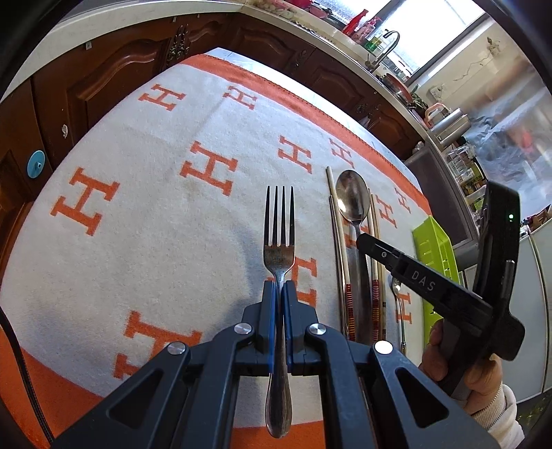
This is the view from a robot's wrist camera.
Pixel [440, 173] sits 73.6 centimetres from the camera.
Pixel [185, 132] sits 17.3 centimetres from the camera.
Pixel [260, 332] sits 7.8 centimetres from the camera.
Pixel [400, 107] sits 74.4 centimetres from the camera.
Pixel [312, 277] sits 17.6 centimetres from the camera.
